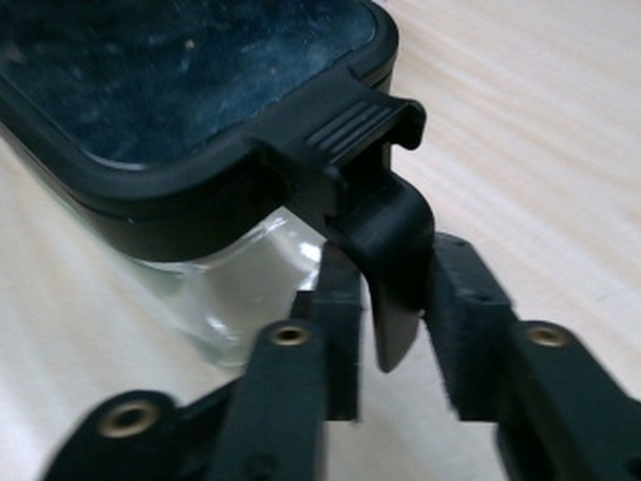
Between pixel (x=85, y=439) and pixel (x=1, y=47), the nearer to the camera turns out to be pixel (x=85, y=439).
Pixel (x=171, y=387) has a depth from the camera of 13.6 centimetres.
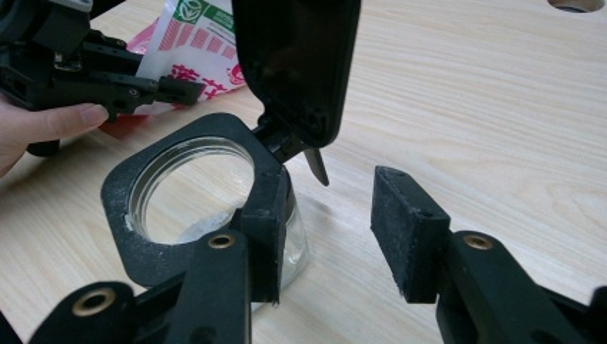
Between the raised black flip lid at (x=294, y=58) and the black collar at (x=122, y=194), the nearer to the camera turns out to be the raised black flip lid.
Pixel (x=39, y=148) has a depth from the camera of 26.0 centimetres.
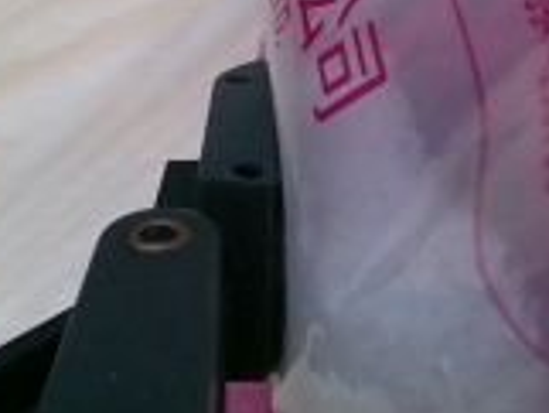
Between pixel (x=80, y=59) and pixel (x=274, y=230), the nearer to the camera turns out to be pixel (x=274, y=230).
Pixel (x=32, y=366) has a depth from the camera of 7.1 centimetres.
